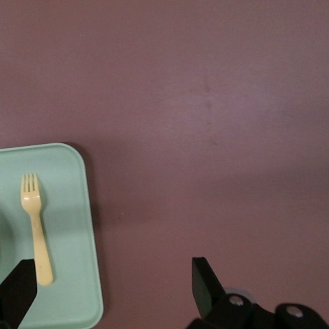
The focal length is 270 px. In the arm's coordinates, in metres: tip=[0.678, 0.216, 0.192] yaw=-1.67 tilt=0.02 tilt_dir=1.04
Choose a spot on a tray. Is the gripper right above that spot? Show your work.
Tray: pixel (72, 226)
Spot straight below the gripper: (125, 193)
Error right in the image ≈ -0.073 m
Error up in the image ≈ -0.044 m
Image right, in the arm's axes = (cos(yaw), sin(yaw)) = (cos(-1.67), sin(-1.67)) = (-0.099, -0.995)
Image up, in the arm's axes = (-sin(yaw), cos(yaw)) = (0.995, -0.099)
Move = error right × image right + error up × image up = -0.073 × (-0.099, -0.995) + (-0.044) × (0.995, -0.099) = (-0.037, 0.077) m
Target = tip + move = (0.678, 0.216) + (-0.037, 0.077) = (0.641, 0.293) m
Length of the move = √((-0.037)² + 0.077²) = 0.085 m
Lined up (within 0.02 m)? 0.085 ≥ 0.02, so no
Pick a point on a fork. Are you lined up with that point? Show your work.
Fork: pixel (36, 226)
Spot straight below the gripper: (125, 193)
Error right in the image ≈ -0.122 m
Error up in the image ≈ -0.043 m
Image right, in the arm's axes = (cos(yaw), sin(yaw)) = (cos(-1.67), sin(-1.67)) = (-0.099, -0.995)
Image up, in the arm's axes = (-sin(yaw), cos(yaw)) = (0.995, -0.099)
Move = error right × image right + error up × image up = -0.122 × (-0.099, -0.995) + (-0.043) × (0.995, -0.099) = (-0.031, 0.126) m
Target = tip + move = (0.678, 0.216) + (-0.031, 0.126) = (0.647, 0.342) m
Length of the move = √((-0.031)² + 0.126²) = 0.130 m
Lined up (within 0.02 m)? 0.130 ≥ 0.02, so no
